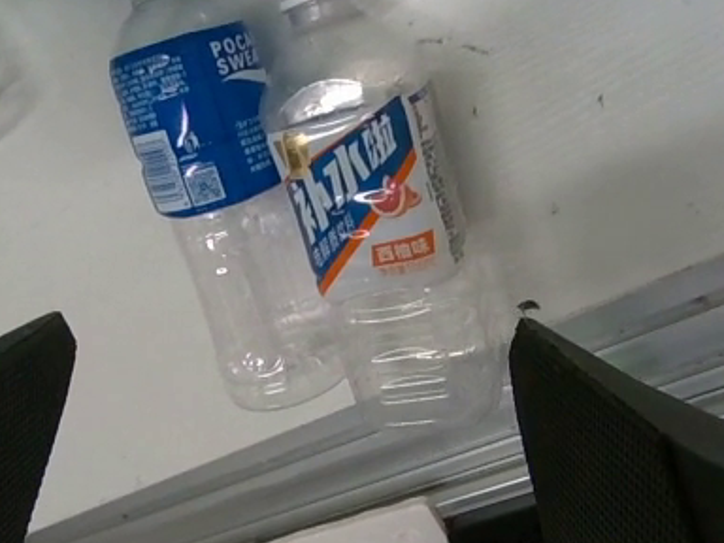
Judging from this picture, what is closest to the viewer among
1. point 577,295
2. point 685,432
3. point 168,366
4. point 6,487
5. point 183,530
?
point 685,432

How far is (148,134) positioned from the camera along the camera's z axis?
0.288 metres

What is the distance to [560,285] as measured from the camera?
1.121ft

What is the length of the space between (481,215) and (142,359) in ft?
0.679

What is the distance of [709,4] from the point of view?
285 millimetres

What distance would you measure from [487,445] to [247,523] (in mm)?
157

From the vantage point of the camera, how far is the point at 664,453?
3.32 inches

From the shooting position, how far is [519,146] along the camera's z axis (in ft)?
1.052

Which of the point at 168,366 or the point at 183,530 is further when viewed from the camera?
the point at 183,530

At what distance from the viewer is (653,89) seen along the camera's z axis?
0.301m

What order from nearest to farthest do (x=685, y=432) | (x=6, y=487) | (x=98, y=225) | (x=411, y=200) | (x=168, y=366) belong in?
(x=685, y=432)
(x=6, y=487)
(x=411, y=200)
(x=98, y=225)
(x=168, y=366)

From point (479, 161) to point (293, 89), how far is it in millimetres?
97

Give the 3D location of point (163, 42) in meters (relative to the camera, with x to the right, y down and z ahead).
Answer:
(-0.076, -0.087, 0.275)

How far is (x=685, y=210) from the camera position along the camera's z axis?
1.040 ft

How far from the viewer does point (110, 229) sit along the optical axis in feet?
1.253

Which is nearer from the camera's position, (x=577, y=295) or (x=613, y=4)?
(x=613, y=4)

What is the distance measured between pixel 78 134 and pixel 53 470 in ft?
0.742

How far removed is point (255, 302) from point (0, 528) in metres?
0.227

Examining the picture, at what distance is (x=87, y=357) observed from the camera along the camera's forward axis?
1.378 feet

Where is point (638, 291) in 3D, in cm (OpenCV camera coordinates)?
(12.3, 0.9, 33.7)

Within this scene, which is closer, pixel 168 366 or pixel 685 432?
pixel 685 432

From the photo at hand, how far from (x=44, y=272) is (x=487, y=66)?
262 mm

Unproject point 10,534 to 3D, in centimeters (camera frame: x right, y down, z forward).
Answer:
(-5.9, 4.4, 12.1)
